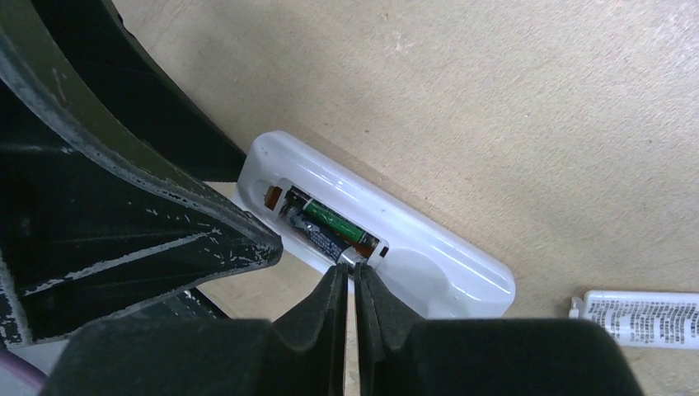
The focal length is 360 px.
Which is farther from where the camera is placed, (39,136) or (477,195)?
(477,195)

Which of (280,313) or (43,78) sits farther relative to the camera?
(280,313)

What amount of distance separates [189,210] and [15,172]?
0.131 feet

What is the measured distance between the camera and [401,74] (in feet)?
0.50

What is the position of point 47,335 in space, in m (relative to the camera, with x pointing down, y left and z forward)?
(0.038, 0.089, 0.101)

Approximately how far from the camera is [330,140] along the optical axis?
0.554 feet

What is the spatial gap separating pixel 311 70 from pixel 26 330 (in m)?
0.14

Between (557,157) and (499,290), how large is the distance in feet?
0.19

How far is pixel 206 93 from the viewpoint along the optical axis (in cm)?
18.3

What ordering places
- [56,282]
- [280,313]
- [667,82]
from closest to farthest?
[56,282]
[667,82]
[280,313]

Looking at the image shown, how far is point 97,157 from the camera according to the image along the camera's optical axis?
0.08 m

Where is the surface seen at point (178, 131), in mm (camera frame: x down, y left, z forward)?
(-31, 76, 152)

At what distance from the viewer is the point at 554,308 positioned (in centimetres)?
15.6

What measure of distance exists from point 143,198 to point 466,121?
12.1 cm

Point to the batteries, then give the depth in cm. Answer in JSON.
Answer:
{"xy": [330, 221], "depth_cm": 15.8}

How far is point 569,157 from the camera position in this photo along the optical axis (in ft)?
0.46

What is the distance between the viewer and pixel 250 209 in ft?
0.55

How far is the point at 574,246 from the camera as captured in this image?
5.82 inches
